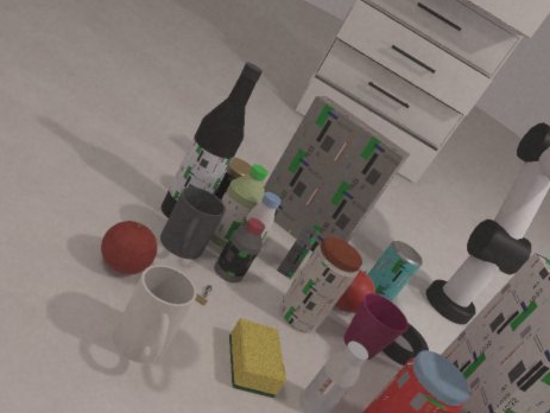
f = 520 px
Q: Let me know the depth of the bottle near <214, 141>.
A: 85.9 cm
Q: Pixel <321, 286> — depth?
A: 80.5 cm
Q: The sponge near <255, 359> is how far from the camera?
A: 68.8 cm
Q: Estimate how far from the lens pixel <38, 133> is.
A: 95.2 cm
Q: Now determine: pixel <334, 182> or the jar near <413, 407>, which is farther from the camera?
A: Pixel <334, 182>
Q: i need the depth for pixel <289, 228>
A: 110.8 cm
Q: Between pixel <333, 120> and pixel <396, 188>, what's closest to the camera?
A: Pixel <333, 120>
